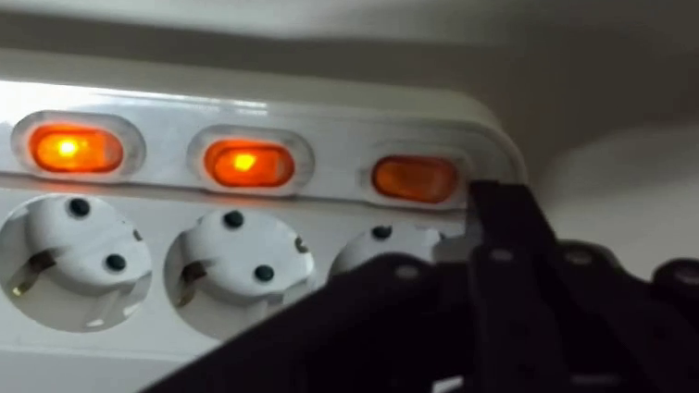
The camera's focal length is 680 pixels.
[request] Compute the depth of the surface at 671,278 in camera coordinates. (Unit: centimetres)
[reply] 11.9 cm.
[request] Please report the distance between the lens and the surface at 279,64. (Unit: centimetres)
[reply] 19.4 cm.
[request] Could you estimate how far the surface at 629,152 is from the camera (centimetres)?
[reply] 20.8 cm.
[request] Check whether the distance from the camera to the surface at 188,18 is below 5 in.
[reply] No.
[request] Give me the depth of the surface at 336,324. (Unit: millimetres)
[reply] 106 mm.
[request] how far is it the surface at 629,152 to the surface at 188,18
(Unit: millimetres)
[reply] 138 mm.
